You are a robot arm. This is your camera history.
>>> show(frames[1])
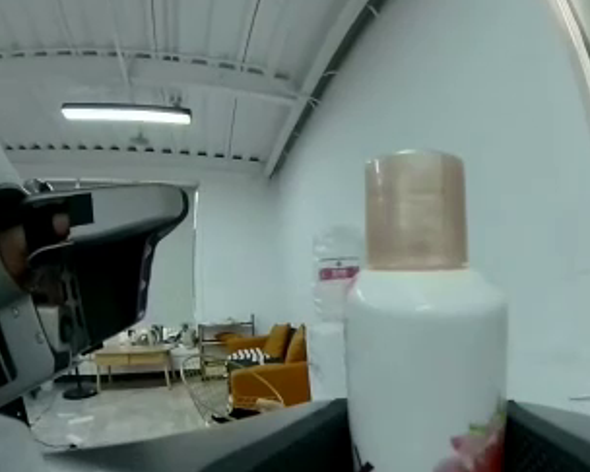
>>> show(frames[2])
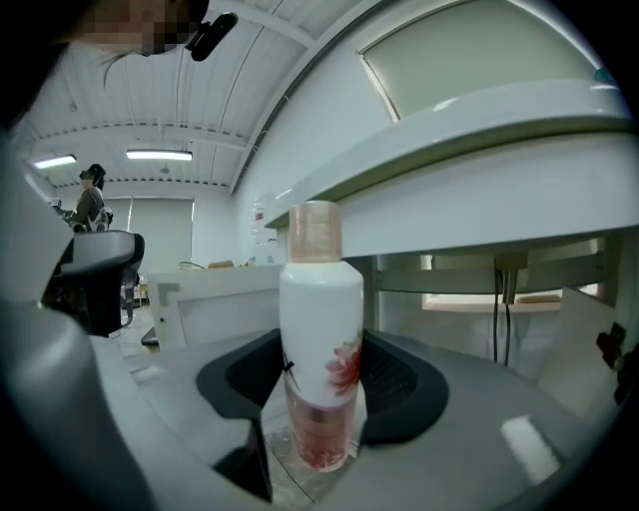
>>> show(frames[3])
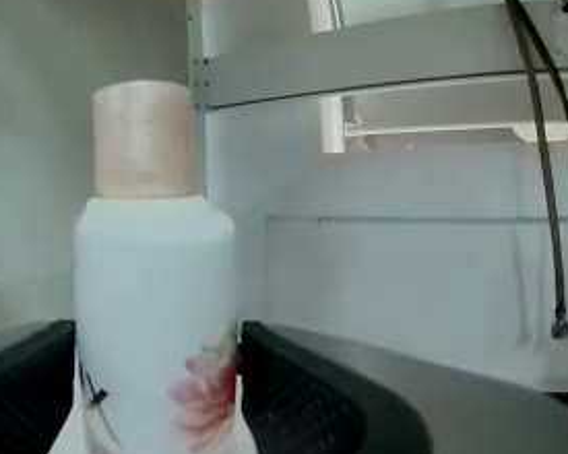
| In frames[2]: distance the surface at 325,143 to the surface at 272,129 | 1.45 metres |
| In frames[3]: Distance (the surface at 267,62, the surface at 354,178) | 0.21 metres |
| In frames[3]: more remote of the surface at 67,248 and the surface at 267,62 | the surface at 267,62 |
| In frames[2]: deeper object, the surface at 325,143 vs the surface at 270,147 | the surface at 270,147 |
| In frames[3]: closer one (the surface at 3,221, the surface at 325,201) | the surface at 3,221 |
